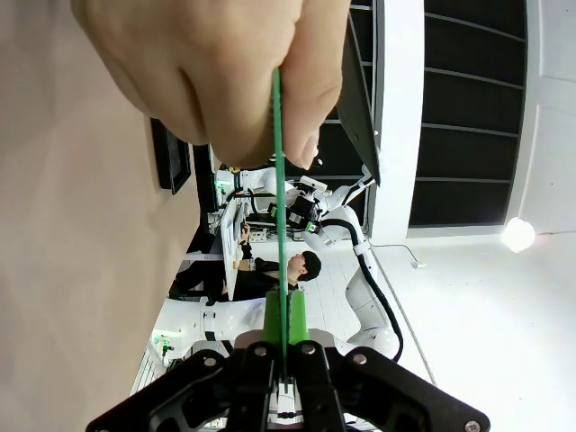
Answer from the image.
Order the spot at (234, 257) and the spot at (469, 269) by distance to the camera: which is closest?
The spot at (234, 257), it seems.

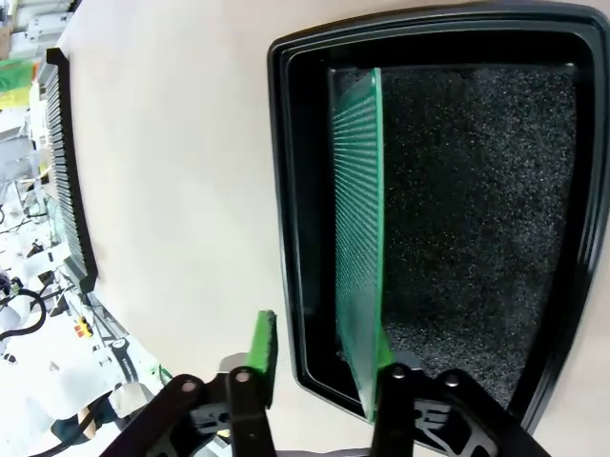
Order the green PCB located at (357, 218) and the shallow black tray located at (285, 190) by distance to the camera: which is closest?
The green PCB, it seems.

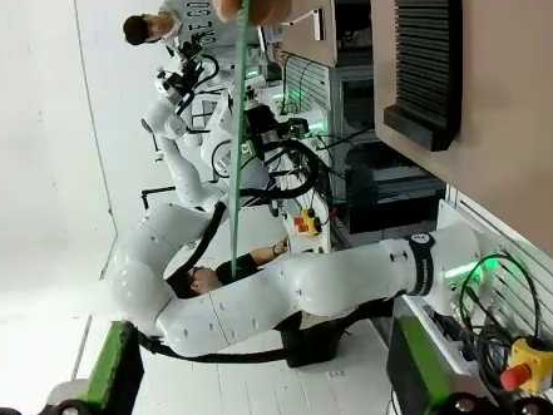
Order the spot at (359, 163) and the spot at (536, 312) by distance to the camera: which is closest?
The spot at (536, 312), it seems.

